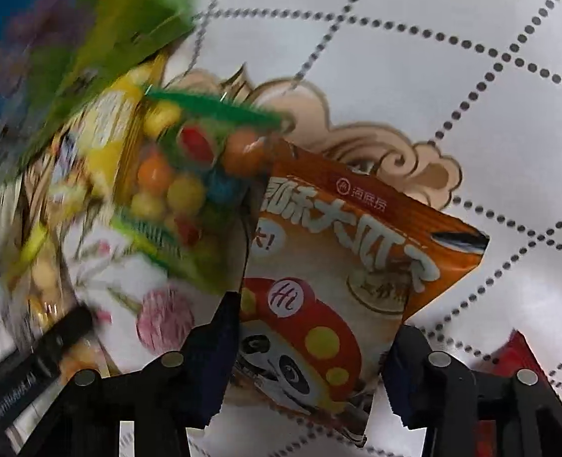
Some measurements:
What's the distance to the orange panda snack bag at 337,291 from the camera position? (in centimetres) ~8.2 centimetres
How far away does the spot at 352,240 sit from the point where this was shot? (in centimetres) ~8.1 centimetres
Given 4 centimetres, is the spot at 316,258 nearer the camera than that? no
